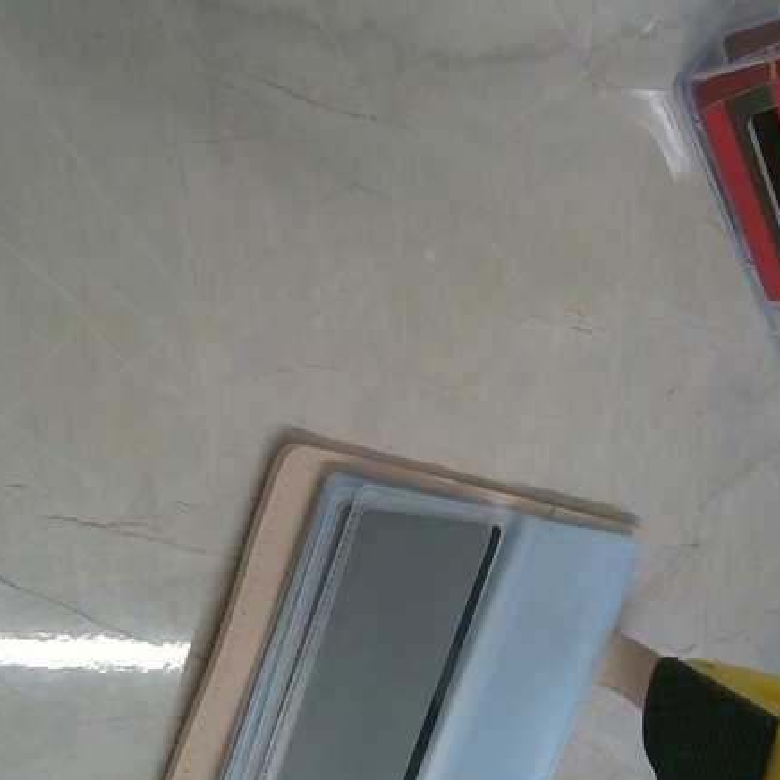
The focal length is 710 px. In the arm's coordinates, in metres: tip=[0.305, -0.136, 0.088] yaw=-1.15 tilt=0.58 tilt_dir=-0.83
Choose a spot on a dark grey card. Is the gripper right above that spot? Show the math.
Dark grey card: at (410, 573)
Spot straight below the gripper: (123, 517)
Gap right in the image: about 0.073 m
Gap up in the image: about -0.028 m
Image right, in the arm's axes = (cos(yaw), sin(yaw)) = (cos(-1.15), sin(-1.15)) = (0.408, -0.913)
Image up, in the arm's axes = (-sin(yaw), cos(yaw)) = (0.913, 0.408)
Move = gap right * image right + gap up * image up = 0.073 * (0.408, -0.913) + (-0.028) * (0.913, 0.408) = (0.004, -0.078) m
New position = tip + move = (0.305, -0.136) + (0.004, -0.078) = (0.309, -0.214) m
Length of the move = sqrt(0.004^2 + (-0.078)^2) = 0.078 m
Lined up (within 0.02 m)? 0.078 >= 0.02, so no
